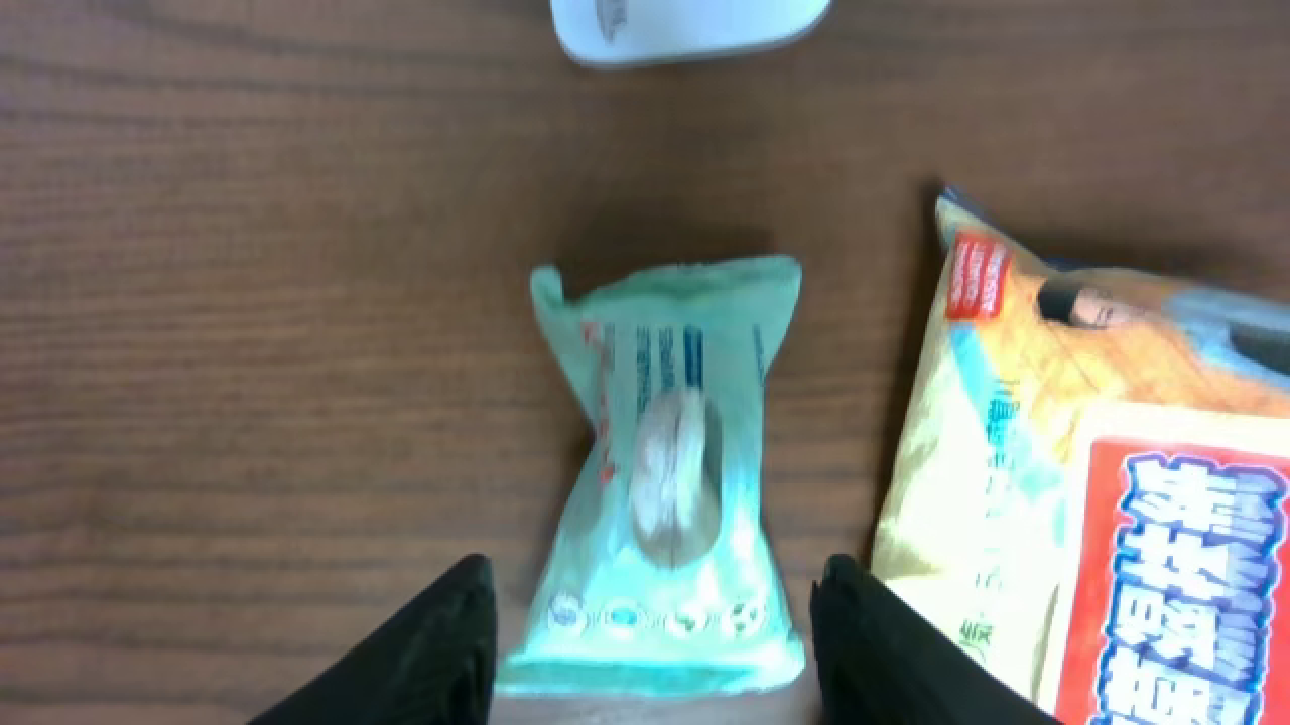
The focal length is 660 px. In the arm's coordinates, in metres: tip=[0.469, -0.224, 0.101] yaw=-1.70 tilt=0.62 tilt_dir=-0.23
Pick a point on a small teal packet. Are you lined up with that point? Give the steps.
Small teal packet: pixel (666, 484)
Where the gripper would land, going straight down: (627, 546)
Offset right in the picture ≈ 0.009 m
Offset up in the picture ≈ 0.014 m
Picture right, in the arm's axes = (cos(yaw), sin(yaw)) = (cos(-1.70), sin(-1.70)) = (-0.129, -0.992)
Picture up, in the arm's axes = (-sin(yaw), cos(yaw)) = (0.992, -0.129)
Move = offset right × picture right + offset up × picture up = 0.009 × (-0.129, -0.992) + 0.014 × (0.992, -0.129) = (0.013, -0.011) m
Target = tip + move = (0.469, -0.224) + (0.013, -0.011) = (0.482, -0.235) m
Length of the move = √(0.013² + (-0.011)²) = 0.017 m
Lined up (within 0.02 m)? 0.017 < 0.02, so yes
